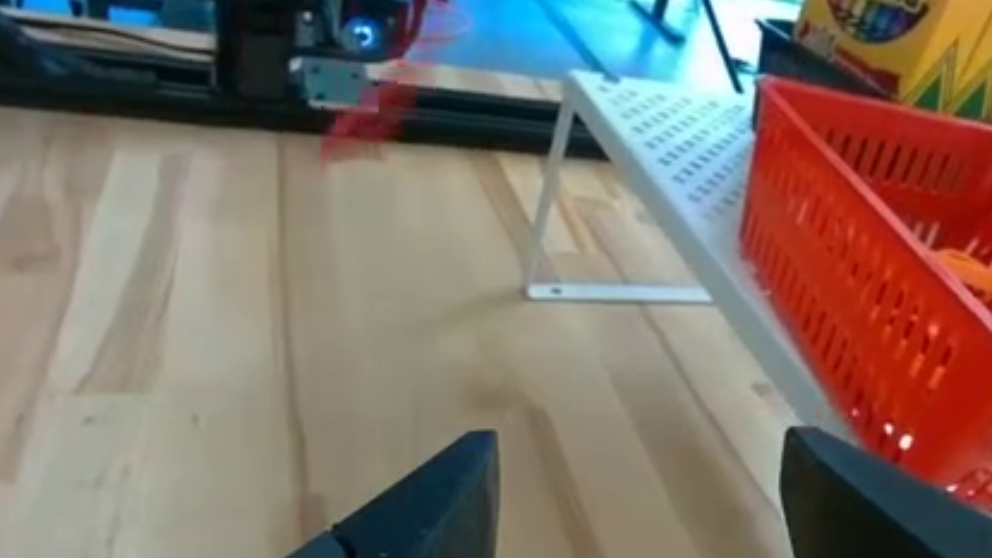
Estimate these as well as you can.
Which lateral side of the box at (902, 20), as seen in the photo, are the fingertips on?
left

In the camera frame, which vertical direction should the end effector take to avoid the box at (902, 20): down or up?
down

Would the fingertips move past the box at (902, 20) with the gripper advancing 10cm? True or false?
false

